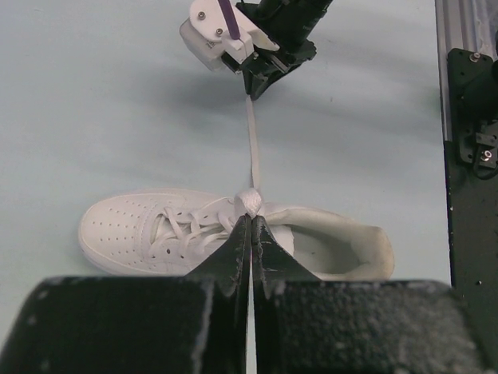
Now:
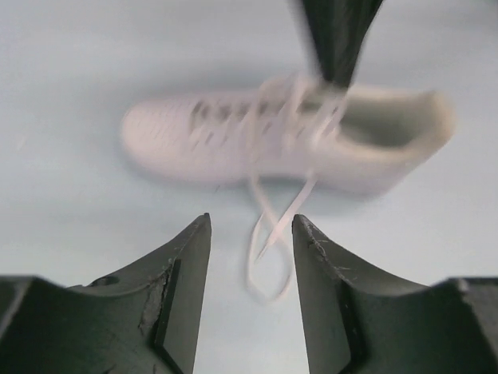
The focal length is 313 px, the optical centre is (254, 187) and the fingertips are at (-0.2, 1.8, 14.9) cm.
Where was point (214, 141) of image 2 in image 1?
[170, 259]
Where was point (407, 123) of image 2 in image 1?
[356, 248]
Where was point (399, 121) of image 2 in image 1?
[349, 243]
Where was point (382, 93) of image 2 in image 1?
[333, 218]
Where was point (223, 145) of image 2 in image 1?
[178, 263]
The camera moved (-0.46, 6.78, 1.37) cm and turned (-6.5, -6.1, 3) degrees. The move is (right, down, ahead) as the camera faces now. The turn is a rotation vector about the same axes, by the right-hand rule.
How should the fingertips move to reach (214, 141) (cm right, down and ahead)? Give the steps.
Match in image 1: (170, 259)
Lens distortion: small
Corrected for the turn = (170, 259) rotated by (6.5, 6.1, -3) degrees = (209, 224)
Shift in y = 224 − 141 = 83 px
Pixels from centre = 224 − 187 = 37 px
Depth = (focal length × move down − pixels from centre × move ahead) ÷ shift = (313 × 6.78 − 37 × 1.37) ÷ 83 = (2122.14 − 50.69) ÷ 83 = 2071.45 ÷ 83 = 25.0 cm
Right of the camera = (x − centre x) × depth ÷ focal length = (214 − 254) × 25.0 ÷ 313 = -3.2 cm
Down from the camera = (y − centre y) × depth ÷ focal length = (141 − 187) × 25.0 ÷ 313 = -3.7 cm
From the fingertips = (right, down, depth) − fingertips = (-3.2, -3.7, 25.0) − (-0.2, 1.8, 14.9) = (-3.0, -5.5, 10.1) cm
Between the fingers? no
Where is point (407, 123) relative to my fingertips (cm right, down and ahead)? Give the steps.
Match in image 1: (356, 248)
Lens distortion: small
Corrected for the turn = (356, 248) rotated by (6.5, 6.1, -3) degrees = (395, 207)
Shift in y = 207 − 123 = 84 px
Pixels from centre = 207 − 187 = 20 px
Depth = (focal length × move down − pixels from centre × move ahead) ÷ shift = (313 × 6.78 − 20 × 1.37) ÷ 84 = (2122.14 − 27.4) ÷ 84 = 2094.74 ÷ 84 = 24.9 cm
Right of the camera = (x − centre x) × depth ÷ focal length = (407 − 254) × 24.9 ÷ 313 = 12.2 cm
Down from the camera = (y − centre y) × depth ÷ focal length = (123 − 187) × 24.9 ÷ 313 = -5.1 cm
From the fingertips = (right, down, depth) − fingertips = (12.2, -5.1, 24.9) − (-0.2, 1.8, 14.9) = (12.4, -6.9, 10.0) cm
Between the fingers? no
